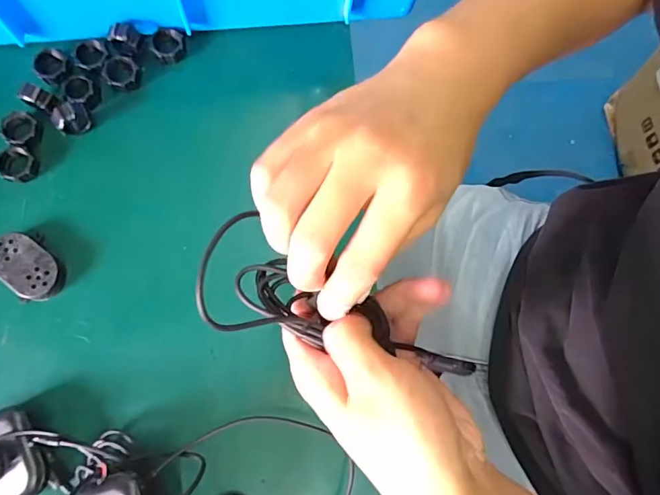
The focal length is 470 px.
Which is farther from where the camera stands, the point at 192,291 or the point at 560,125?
the point at 560,125

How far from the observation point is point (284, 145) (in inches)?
8.24

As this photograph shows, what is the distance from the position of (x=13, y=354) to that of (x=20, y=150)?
15.1 centimetres

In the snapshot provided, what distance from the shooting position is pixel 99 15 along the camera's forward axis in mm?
362

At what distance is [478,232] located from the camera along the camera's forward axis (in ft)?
1.597

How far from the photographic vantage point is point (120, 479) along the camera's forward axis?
0.897ft

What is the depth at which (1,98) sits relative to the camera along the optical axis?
36.3 cm

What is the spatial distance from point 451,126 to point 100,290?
27.0 cm

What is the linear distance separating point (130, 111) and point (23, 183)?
96mm

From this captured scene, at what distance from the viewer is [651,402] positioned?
31.8cm

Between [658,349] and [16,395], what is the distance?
17.14 inches

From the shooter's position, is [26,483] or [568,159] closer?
[26,483]

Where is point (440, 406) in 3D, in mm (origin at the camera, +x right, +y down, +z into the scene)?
(47, 68, 201)

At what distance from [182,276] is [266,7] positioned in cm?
22.4

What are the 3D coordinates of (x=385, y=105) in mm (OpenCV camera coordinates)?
(25, -63, 208)

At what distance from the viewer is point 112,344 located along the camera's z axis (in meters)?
0.335

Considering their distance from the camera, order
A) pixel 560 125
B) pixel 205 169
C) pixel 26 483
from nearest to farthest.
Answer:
pixel 26 483 < pixel 205 169 < pixel 560 125

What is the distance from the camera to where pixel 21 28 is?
360 millimetres

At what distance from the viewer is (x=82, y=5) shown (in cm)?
34.7

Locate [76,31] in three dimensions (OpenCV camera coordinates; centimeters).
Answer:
(-20.4, -17.4, 37.6)

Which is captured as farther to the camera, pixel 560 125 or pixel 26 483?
pixel 560 125

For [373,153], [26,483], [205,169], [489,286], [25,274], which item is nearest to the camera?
[373,153]

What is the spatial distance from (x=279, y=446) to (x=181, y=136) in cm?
24.9
